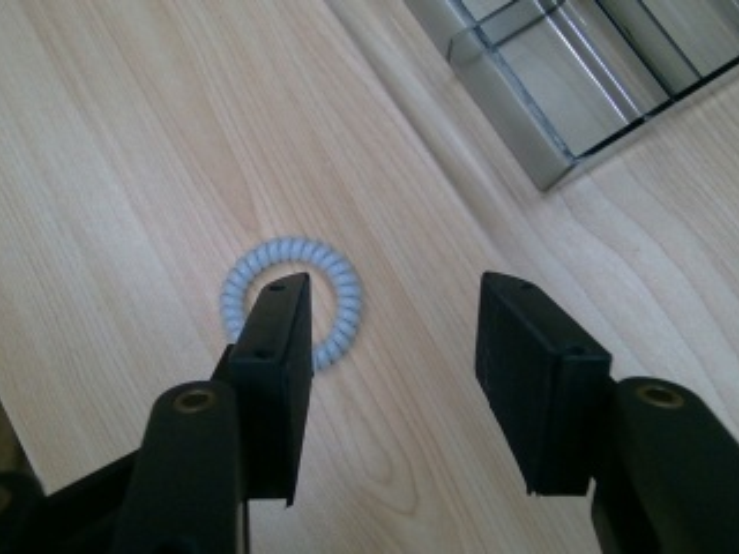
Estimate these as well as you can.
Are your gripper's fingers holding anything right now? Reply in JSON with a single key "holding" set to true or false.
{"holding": false}
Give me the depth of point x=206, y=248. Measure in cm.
Roughly 19.5 cm
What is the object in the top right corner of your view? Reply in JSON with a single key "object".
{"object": "clear plastic tray with compartments"}
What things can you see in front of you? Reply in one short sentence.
I can see a pale blue coiled ring, a clear divided tray and my black gripper fingers over a light wood-grain surface.
